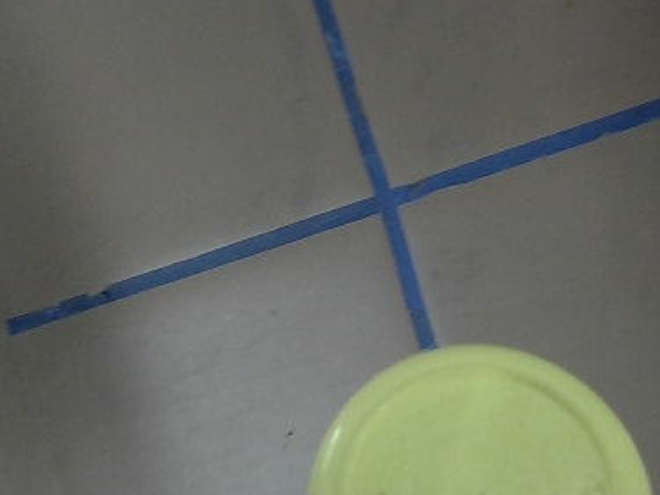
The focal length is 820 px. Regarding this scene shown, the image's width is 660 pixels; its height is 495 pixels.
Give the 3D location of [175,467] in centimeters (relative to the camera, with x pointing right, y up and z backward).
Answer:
(-9.2, -13.2, -50.1)

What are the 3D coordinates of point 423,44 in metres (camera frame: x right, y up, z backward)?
(0.051, 0.110, -0.443)

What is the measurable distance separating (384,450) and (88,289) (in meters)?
0.397

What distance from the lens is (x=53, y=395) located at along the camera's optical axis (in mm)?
522

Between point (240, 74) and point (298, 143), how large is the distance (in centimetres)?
5.2

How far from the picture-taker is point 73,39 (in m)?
0.504

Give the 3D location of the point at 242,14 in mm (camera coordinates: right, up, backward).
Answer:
(-49, 132, -472)

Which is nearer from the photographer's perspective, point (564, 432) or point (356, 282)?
point (564, 432)

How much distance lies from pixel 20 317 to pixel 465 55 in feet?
1.029

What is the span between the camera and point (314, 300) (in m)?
0.470

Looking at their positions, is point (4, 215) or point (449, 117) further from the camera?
point (4, 215)

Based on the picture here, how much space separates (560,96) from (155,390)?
0.951 ft

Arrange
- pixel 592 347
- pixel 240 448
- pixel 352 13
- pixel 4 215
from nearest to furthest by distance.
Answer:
pixel 592 347 → pixel 352 13 → pixel 240 448 → pixel 4 215

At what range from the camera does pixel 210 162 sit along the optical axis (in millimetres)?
483

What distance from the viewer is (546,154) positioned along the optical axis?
16.83 inches

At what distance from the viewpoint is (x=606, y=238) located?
421 millimetres

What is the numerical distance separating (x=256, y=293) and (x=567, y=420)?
1.140 ft

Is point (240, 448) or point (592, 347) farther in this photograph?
point (240, 448)

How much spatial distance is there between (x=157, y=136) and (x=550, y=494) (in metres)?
0.396

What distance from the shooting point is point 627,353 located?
42.1cm

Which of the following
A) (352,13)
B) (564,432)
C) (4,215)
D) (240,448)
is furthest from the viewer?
(4,215)

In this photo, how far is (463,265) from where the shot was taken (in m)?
0.444

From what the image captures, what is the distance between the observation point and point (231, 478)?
1.611 ft
